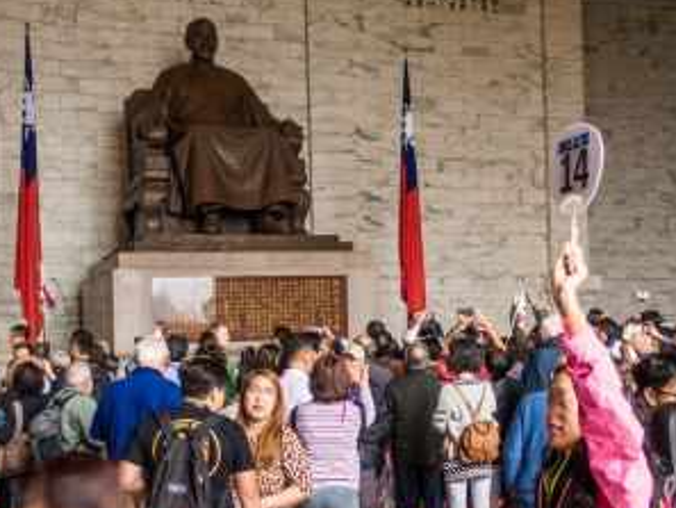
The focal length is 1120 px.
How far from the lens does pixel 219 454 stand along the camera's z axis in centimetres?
370

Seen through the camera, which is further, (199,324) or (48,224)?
(48,224)

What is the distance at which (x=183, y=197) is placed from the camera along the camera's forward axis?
11.7 meters

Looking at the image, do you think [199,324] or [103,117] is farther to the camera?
[103,117]

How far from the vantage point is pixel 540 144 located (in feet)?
50.6

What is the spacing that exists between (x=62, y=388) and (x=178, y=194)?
17.6ft

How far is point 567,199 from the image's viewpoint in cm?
320

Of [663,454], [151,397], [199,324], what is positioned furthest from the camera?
[199,324]

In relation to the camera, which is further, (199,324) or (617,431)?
(199,324)

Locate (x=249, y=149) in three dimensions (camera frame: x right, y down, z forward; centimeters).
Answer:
(-90, -107, 1160)

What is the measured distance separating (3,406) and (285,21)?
8441mm

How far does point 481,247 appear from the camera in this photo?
1498 centimetres

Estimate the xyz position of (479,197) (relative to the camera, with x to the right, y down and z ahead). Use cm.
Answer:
(191, -77, 1507)

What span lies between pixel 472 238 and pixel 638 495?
41.9 ft

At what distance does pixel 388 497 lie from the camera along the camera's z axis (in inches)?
321

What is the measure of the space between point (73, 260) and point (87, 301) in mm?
860

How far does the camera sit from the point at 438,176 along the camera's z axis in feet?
48.9

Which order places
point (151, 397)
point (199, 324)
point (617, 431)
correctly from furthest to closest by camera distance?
point (199, 324), point (151, 397), point (617, 431)

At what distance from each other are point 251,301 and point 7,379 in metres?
3.67

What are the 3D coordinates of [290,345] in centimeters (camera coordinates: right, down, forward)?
(-24, 47, 582)

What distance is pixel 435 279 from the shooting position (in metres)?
14.6

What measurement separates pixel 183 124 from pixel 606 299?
7.33 m

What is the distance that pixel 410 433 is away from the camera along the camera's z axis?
6.27 metres
